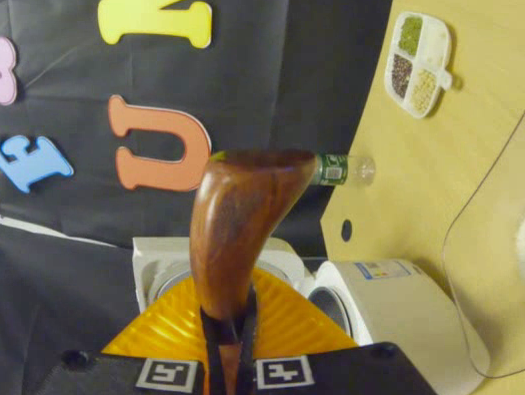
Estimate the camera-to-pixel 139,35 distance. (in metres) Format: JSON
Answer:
{"answer_m": 0.595}
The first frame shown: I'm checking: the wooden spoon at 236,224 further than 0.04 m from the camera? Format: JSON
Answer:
{"answer": true}
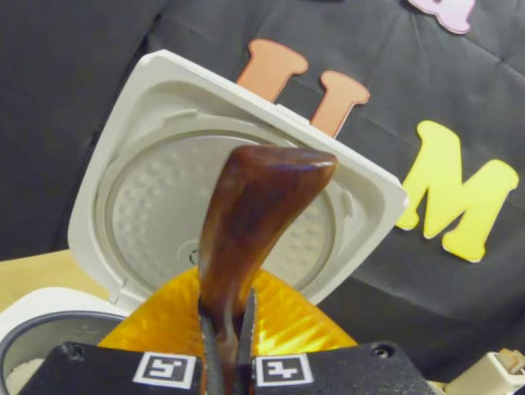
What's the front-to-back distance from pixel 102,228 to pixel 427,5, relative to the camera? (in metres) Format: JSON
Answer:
{"answer_m": 0.440}
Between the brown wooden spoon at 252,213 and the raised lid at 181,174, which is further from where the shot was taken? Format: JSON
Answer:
{"answer": "raised lid"}
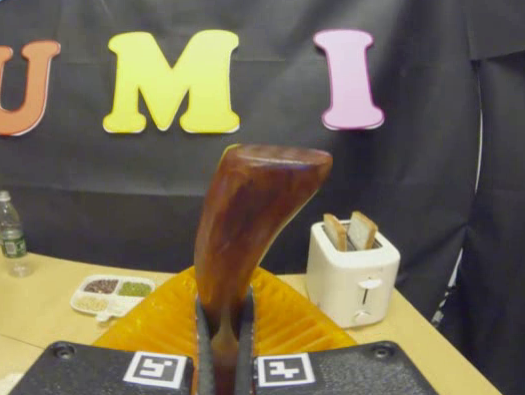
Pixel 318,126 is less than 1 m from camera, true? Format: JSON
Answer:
{"answer": true}
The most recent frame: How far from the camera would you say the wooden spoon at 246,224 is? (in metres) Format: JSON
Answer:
{"answer_m": 0.086}
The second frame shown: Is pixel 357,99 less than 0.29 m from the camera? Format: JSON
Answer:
{"answer": false}
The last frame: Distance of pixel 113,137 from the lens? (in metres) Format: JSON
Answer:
{"answer_m": 0.722}
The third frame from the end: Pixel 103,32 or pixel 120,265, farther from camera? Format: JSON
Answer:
{"answer": "pixel 120,265"}
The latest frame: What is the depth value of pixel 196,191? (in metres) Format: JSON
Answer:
{"answer_m": 0.777}
